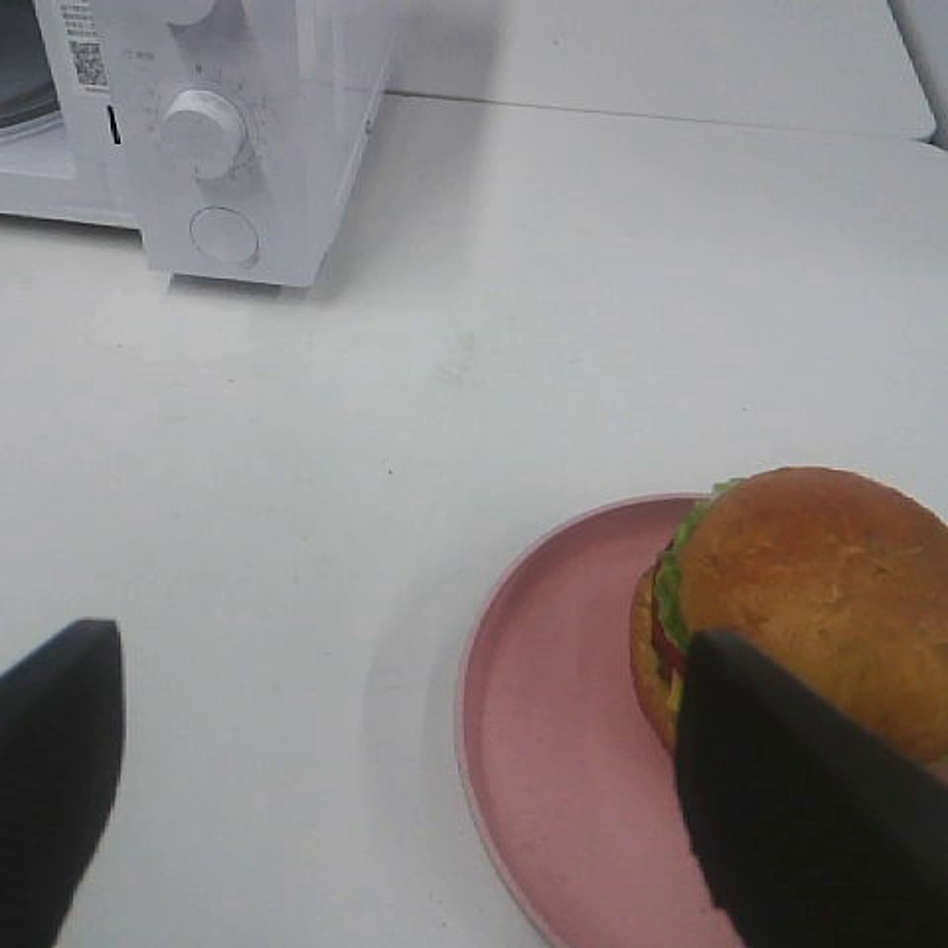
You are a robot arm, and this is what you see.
The lateral move that lines the hand up with the burger is 4.7 inches to the right.
